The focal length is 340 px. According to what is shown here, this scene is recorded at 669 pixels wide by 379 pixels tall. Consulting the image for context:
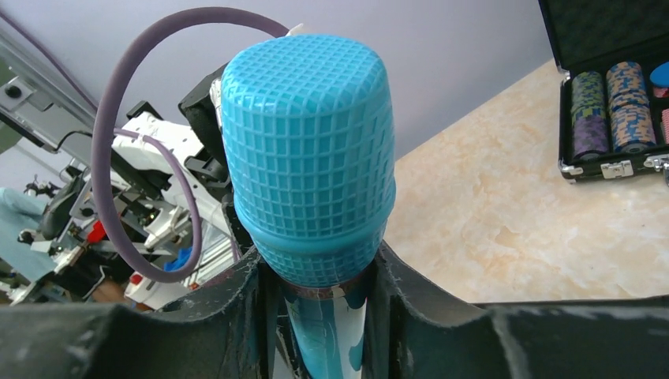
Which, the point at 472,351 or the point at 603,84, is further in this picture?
the point at 603,84

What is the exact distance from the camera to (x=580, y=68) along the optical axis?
0.538 meters

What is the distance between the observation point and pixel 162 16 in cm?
59.9

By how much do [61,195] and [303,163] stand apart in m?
0.852

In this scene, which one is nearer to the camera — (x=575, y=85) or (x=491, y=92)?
(x=575, y=85)

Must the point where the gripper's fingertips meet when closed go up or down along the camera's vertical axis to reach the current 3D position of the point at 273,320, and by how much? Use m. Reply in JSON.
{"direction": "down", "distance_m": 0.018}

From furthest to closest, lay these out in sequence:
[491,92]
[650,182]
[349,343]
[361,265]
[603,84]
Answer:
1. [491,92]
2. [603,84]
3. [650,182]
4. [349,343]
5. [361,265]

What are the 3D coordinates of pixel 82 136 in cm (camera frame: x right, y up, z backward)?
(-52.6, 11.6, -70.3)

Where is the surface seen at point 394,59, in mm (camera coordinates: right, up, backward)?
(123, 270, -694)

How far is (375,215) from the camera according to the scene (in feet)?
0.284

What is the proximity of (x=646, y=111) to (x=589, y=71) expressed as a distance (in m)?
0.129

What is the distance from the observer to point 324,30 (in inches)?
25.70

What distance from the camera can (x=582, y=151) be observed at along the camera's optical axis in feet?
1.423

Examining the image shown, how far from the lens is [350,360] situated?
0.135 meters

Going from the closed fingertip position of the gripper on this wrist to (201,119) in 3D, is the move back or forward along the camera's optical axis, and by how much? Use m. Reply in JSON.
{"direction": "forward", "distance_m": 0.090}

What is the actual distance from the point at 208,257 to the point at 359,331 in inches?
39.96

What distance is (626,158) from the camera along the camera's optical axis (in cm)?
39.8

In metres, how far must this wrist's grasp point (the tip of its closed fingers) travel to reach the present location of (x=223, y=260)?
0.892

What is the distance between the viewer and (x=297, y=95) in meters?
0.065

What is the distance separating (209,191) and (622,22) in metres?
0.615

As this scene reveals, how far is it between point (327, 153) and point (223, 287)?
0.044m

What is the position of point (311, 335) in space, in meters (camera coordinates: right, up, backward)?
(-0.009, -0.052, -0.123)

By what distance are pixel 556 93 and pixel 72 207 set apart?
0.931m

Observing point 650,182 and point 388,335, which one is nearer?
point 388,335

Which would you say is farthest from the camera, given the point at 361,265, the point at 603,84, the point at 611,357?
the point at 603,84

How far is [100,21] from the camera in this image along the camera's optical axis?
0.597 meters

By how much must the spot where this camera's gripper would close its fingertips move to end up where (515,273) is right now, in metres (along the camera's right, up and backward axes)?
(0.235, -0.084, -0.284)
